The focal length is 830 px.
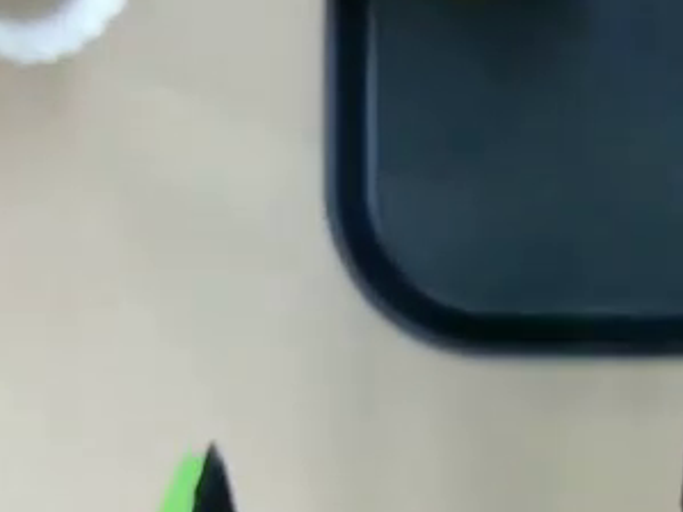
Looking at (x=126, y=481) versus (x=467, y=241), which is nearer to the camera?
(x=467, y=241)

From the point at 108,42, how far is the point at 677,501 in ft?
0.946

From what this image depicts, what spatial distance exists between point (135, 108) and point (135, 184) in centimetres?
3.0

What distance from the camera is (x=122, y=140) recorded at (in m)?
0.328

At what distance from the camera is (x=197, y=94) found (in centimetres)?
31.8

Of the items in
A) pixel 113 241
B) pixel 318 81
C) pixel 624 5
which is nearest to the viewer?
pixel 624 5

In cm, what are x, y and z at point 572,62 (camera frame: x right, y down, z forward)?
(8.1, -6.8, 28.1)

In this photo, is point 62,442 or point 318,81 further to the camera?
point 62,442

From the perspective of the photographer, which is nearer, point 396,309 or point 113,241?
point 396,309

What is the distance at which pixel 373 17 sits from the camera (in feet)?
0.973

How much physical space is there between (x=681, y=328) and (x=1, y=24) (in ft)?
1.007

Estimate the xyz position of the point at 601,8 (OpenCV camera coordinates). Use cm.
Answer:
(9.2, -8.7, 27.6)

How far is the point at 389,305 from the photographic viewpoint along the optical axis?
0.298 meters

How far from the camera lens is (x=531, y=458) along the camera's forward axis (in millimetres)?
301

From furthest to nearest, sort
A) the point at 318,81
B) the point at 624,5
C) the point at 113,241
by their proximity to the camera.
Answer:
the point at 113,241
the point at 318,81
the point at 624,5

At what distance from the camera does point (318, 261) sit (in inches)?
12.31

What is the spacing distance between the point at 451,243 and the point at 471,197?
0.018 m

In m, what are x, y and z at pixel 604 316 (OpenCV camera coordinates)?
(0.093, 0.023, 0.286)

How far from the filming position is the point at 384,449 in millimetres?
314

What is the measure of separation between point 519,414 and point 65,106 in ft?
0.724

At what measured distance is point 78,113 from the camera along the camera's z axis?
33.2 cm

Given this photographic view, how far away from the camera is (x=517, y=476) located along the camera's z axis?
30.3 cm

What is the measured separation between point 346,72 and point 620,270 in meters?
0.121
